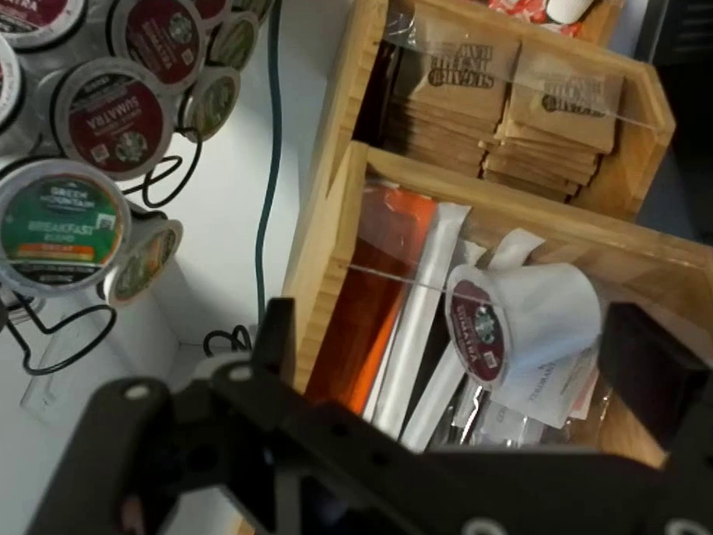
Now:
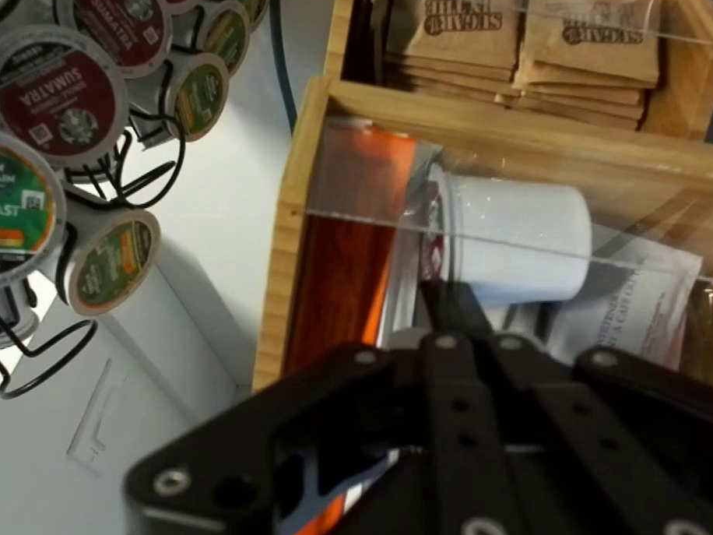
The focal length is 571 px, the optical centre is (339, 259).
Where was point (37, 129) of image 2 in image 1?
[98, 149]
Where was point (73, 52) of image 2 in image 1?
[134, 82]
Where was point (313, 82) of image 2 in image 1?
[353, 148]
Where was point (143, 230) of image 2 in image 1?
[170, 236]
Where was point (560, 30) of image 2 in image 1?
[540, 98]
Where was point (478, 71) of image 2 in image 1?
[468, 120]
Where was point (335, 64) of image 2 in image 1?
[354, 108]
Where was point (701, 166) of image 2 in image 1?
[640, 246]
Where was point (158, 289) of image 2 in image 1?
hidden
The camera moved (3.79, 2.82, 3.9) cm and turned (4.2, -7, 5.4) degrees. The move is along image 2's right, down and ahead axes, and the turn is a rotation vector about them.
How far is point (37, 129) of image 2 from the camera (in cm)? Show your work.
Match in image 1: (98, 149)
Lens distortion: small
With the camera's turn undone = (98, 149) rotated by (-4.2, 7, -5.4) degrees = (172, 214)
Shift in x = 172 − 37 = 135 px
Pixels from centre = 172 − 339 = -167 px
Depth = (focal length × move right − pixels from centre × move ahead) / shift = (571 × 3.79 − (-167) × 3.9) / 135 = (2164.09 − (-651.3)) / 135 = 2815.39 / 135 = 20.9 cm
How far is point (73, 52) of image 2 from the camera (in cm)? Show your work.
Match in image 1: (134, 82)
Lens distortion: small
With the camera's turn undone = (134, 82) rotated by (-4.2, 7, -5.4) degrees = (200, 148)
Shift in x = 200 − 73 = 127 px
Pixels from centre = 200 − 339 = -139 px
Depth = (focal length × move right − pixels from centre × move ahead) / shift = (571 × 3.79 − (-139) × 3.9) / 127 = (2164.09 − (-542.1)) / 127 = 2706.19 / 127 = 21.3 cm
